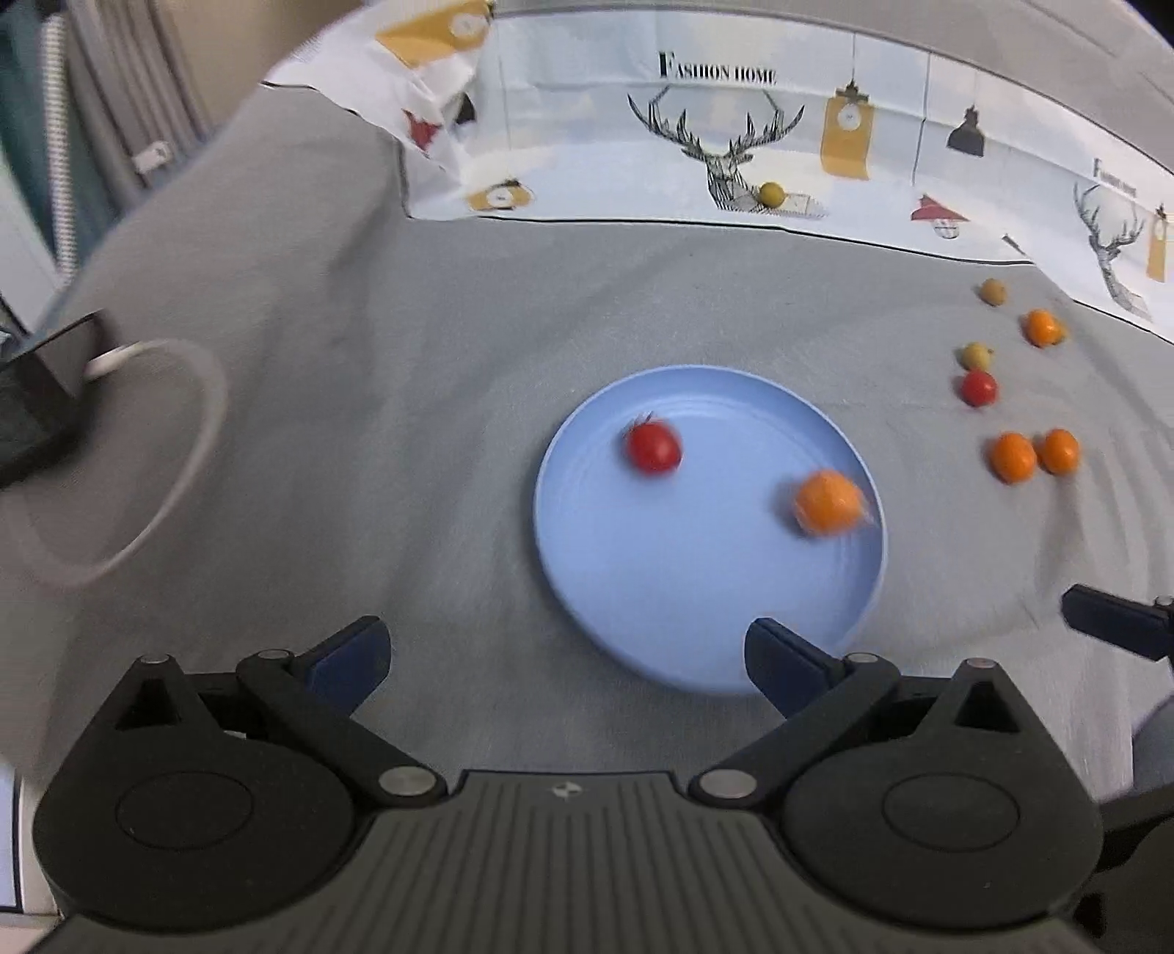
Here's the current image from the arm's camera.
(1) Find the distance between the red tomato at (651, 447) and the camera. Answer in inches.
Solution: 11.7 inches
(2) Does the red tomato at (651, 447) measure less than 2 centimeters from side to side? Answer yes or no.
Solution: No
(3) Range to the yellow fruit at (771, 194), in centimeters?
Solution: 45.5 centimeters
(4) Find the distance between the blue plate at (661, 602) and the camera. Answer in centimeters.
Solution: 27.3 centimeters
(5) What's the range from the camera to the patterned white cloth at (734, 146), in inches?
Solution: 19.4 inches
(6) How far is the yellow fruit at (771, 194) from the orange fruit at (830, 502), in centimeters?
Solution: 35.3 centimeters
